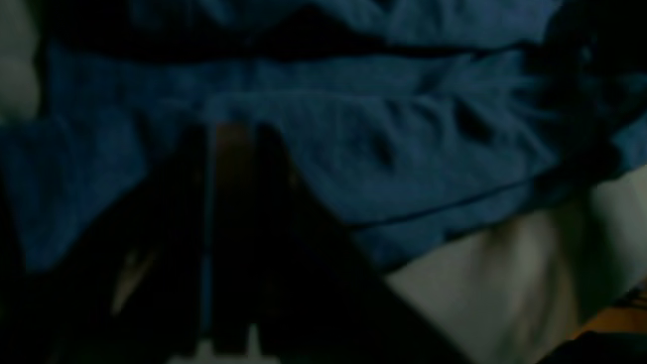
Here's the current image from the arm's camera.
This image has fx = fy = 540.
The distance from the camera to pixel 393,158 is 24 centimeters.
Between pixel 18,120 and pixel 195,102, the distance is 6 centimeters.
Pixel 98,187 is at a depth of 15 centimeters.
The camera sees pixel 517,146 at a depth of 31 centimeters.
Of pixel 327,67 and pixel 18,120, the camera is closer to pixel 18,120.
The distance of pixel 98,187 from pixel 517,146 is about 23 centimeters.
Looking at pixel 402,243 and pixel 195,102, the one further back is pixel 402,243.
